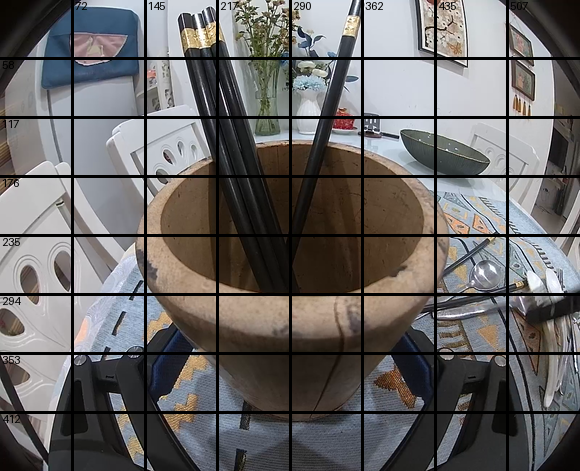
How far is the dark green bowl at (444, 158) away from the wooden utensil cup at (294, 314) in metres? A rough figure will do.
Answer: 0.54
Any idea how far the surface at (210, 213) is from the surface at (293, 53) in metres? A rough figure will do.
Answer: 0.90
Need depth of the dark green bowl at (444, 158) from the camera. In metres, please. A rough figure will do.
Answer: 0.39
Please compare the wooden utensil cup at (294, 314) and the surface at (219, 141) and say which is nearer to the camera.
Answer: wooden utensil cup at (294, 314)
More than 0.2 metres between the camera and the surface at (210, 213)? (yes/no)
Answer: no
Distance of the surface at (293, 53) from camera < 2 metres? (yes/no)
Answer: yes
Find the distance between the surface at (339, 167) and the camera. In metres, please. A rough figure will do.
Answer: 0.10
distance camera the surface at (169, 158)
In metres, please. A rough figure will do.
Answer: 0.46
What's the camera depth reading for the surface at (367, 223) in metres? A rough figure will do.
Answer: 0.10
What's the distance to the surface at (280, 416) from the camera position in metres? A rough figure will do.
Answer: 0.10
